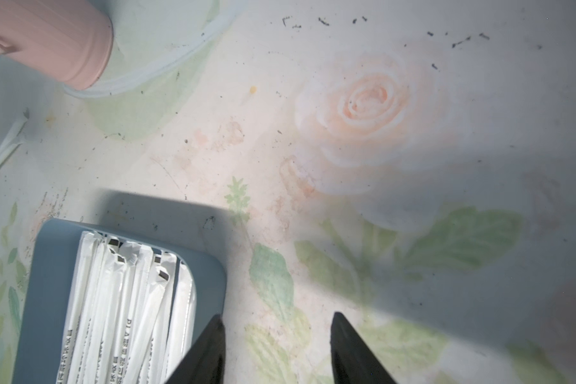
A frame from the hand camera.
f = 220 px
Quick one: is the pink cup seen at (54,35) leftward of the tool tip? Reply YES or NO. YES
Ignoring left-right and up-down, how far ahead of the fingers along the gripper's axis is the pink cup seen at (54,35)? Looks like 19.0 centimetres.
